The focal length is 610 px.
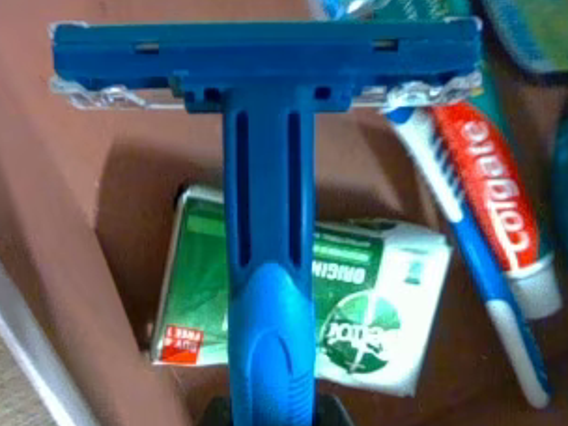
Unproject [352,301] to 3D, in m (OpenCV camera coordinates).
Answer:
(0.021, 0.027, 0.185)

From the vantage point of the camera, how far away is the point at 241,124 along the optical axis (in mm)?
76

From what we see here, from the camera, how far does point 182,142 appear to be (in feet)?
0.643

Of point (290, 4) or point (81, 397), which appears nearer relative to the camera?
point (81, 397)

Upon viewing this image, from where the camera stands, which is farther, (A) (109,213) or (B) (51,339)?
(A) (109,213)

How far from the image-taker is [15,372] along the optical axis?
0.207 metres

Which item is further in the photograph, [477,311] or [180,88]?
[477,311]

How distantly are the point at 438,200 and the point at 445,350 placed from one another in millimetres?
67

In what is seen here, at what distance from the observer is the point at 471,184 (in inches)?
7.75

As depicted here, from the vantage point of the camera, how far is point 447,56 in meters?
0.073

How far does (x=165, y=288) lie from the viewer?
0.180 metres

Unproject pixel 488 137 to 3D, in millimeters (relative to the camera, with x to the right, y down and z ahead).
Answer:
(65, -24, 192)

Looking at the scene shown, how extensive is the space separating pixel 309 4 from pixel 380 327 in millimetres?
104

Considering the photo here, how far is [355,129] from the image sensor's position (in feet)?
0.673

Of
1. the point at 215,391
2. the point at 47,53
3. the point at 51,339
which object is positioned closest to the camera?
the point at 51,339

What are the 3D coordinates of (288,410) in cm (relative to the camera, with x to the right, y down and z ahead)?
(0.1, 2.5, 7.8)

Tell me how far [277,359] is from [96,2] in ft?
0.473

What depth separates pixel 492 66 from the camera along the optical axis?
0.206m

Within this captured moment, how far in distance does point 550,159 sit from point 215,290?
13.0cm

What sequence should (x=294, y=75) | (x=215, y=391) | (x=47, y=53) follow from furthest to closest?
(x=215, y=391)
(x=47, y=53)
(x=294, y=75)

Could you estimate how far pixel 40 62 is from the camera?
183 millimetres

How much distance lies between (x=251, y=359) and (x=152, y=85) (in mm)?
37

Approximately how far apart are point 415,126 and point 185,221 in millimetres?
77
